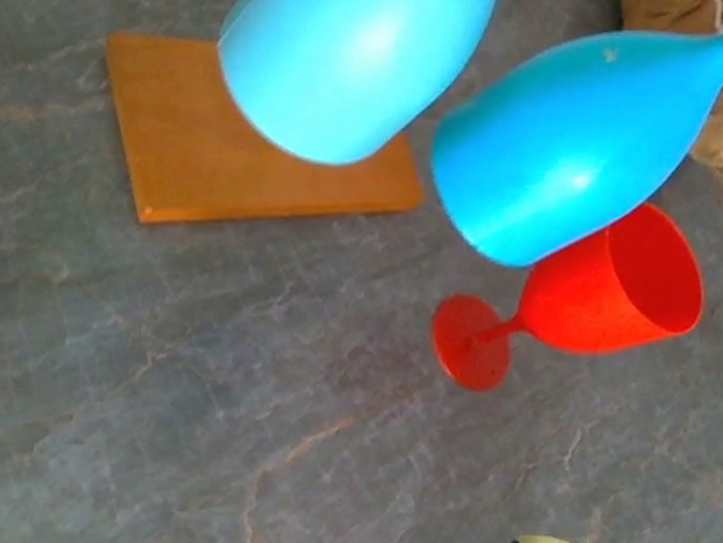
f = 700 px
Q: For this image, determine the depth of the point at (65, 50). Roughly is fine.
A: Roughly 44cm.
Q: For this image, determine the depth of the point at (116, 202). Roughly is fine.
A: Roughly 42cm.
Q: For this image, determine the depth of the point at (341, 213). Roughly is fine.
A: Roughly 51cm.
